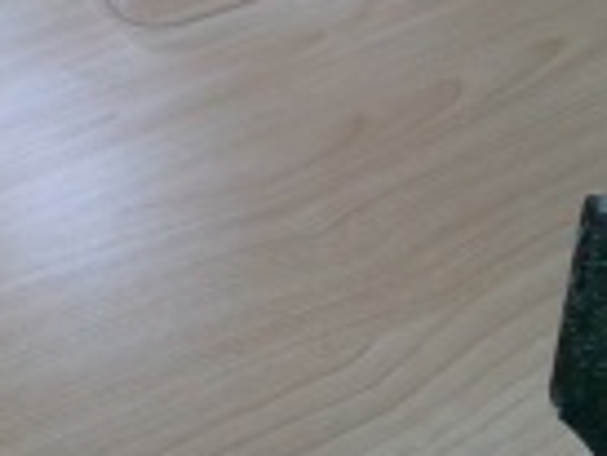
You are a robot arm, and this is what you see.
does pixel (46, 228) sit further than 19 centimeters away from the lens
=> yes
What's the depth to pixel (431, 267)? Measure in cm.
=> 30.7
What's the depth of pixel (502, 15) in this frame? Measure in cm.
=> 42.2
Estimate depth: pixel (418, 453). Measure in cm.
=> 25.3
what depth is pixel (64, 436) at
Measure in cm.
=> 25.6
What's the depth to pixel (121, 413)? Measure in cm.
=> 26.2
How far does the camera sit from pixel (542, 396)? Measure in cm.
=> 26.8
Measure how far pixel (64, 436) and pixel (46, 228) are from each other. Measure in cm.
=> 9.2
